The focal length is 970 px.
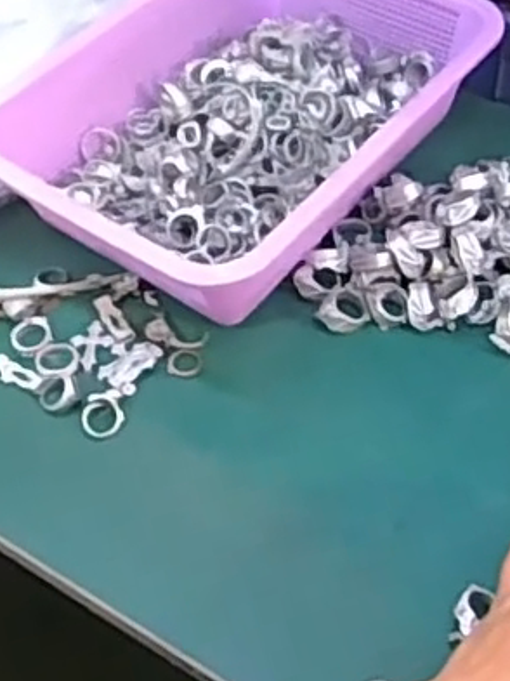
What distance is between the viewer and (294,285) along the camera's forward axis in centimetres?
57.8

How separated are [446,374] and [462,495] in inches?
2.88

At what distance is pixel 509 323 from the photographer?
536 mm

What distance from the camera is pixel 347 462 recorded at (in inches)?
20.30

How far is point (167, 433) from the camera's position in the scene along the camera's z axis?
535mm

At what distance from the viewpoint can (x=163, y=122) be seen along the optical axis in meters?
0.653

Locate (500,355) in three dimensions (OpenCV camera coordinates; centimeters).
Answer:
(13.9, 0.8, 53.9)

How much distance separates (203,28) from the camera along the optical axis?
0.687 meters

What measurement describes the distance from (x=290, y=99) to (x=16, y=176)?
0.186 metres

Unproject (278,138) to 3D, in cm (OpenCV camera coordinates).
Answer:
(1.6, -12.8, 61.1)

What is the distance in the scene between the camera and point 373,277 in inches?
22.22

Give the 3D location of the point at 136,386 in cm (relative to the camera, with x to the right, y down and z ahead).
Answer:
(-6.5, 2.5, 54.5)

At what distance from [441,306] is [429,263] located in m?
0.031

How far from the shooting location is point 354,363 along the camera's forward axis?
545 millimetres

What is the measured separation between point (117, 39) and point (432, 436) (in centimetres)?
33.0

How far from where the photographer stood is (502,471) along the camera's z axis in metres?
0.503
